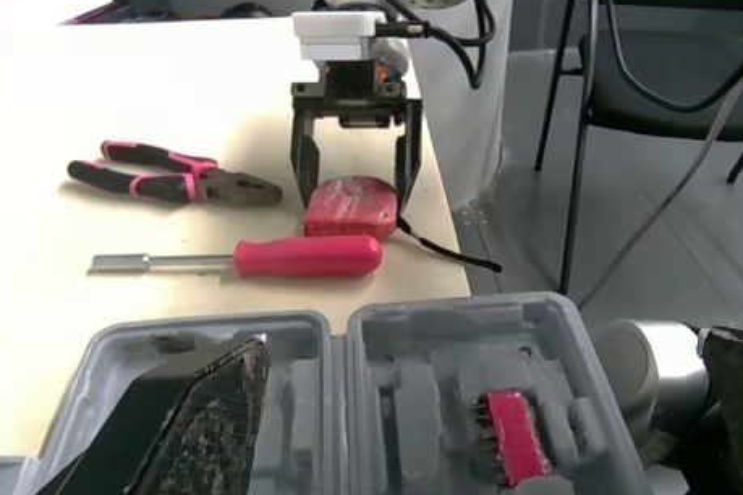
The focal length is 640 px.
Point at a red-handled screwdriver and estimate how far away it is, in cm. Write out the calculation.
Position in the image: (327, 256)
Edges: (91, 269), (380, 254)
Apparent size = √((380 − 91)² + (269 − 254)²) = 289 px
Physical size ≈ 17.2 cm
Distance from the camera = focal length × physical size / apparent size = 640 × 17.2 / 289 = 38.1 cm
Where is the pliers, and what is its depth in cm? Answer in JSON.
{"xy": [195, 180], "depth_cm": 43.0}
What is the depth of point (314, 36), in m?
0.352
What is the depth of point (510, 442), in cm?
26.8
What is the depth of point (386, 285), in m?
0.366
